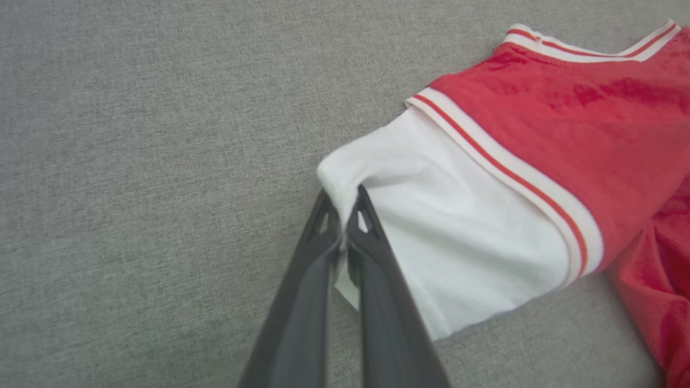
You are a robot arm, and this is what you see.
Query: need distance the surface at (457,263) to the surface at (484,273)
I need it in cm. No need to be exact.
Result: roughly 1 cm
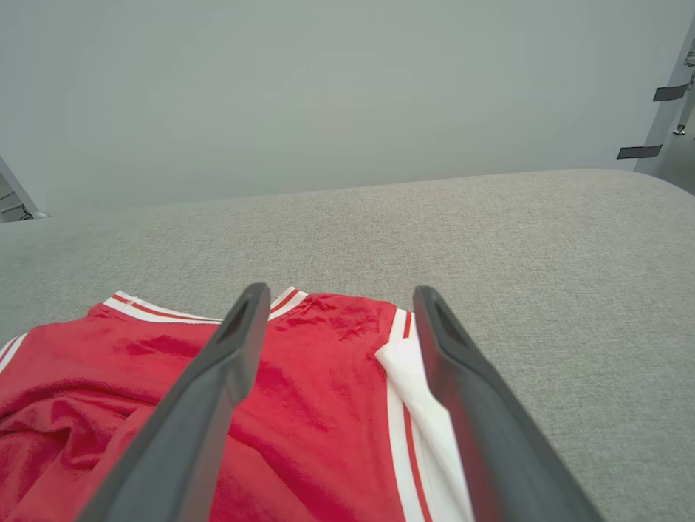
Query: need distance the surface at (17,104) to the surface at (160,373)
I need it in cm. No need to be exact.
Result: roughly 69 cm
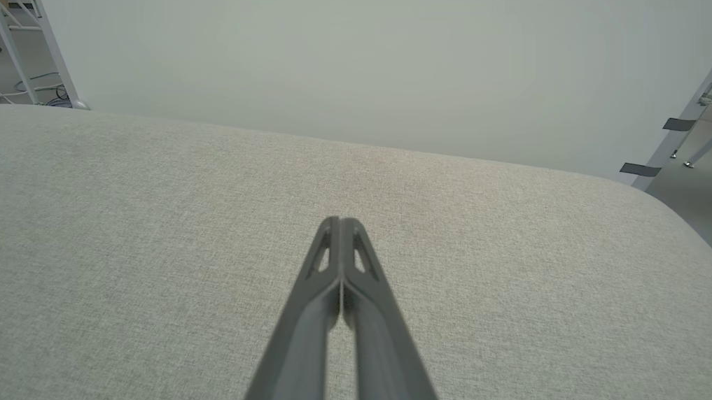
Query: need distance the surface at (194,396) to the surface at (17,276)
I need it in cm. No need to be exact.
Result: roughly 17 cm
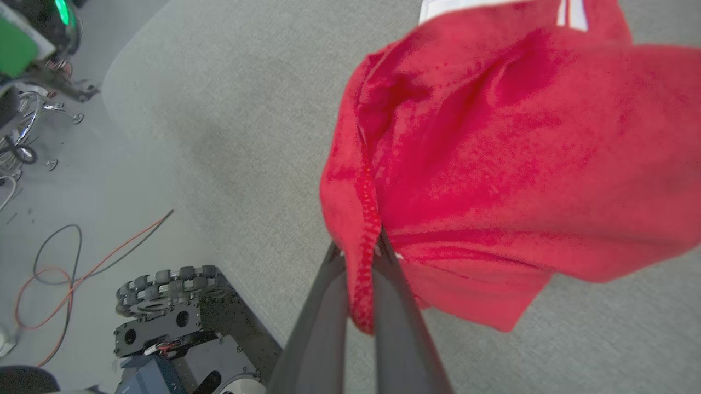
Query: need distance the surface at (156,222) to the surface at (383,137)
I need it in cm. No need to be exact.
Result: roughly 74 cm
